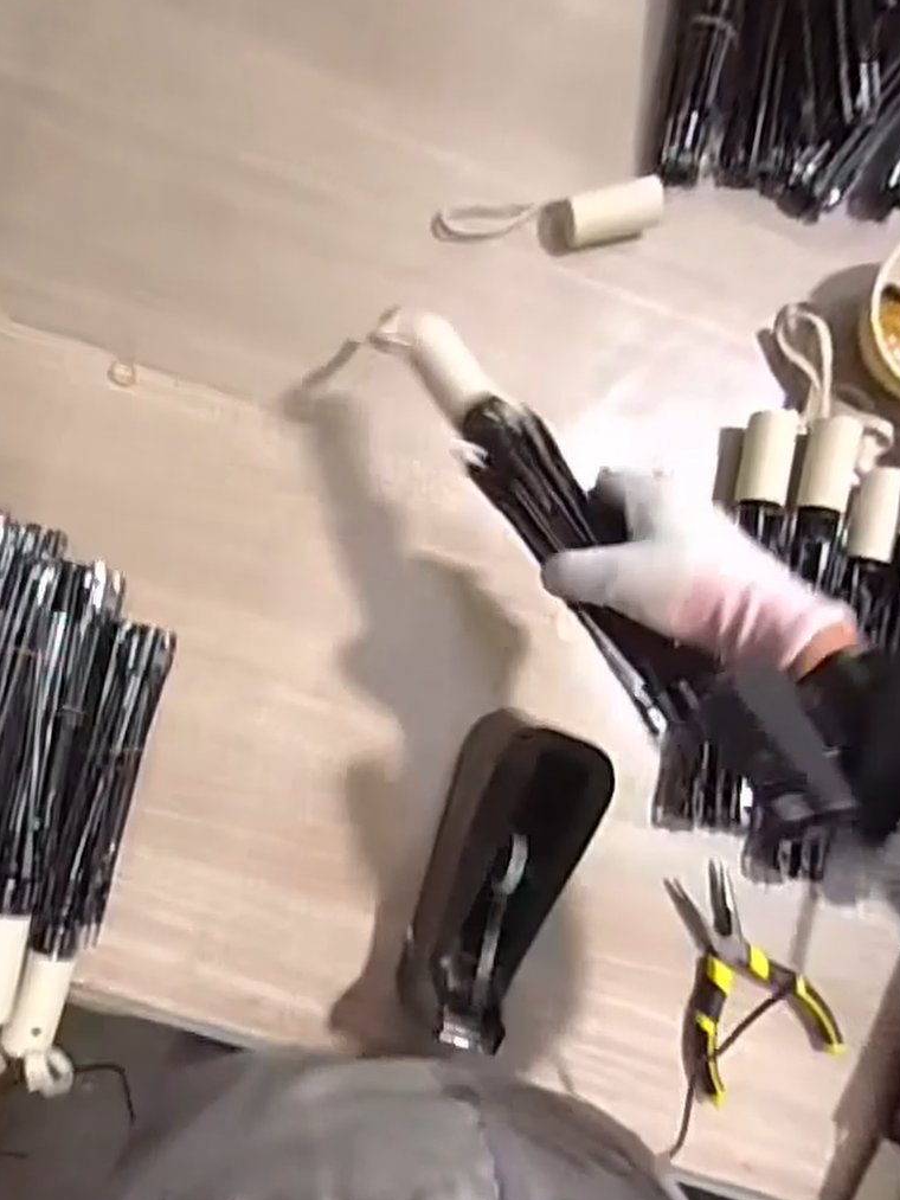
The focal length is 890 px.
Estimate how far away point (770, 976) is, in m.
0.60
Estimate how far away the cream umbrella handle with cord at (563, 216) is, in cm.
60.8
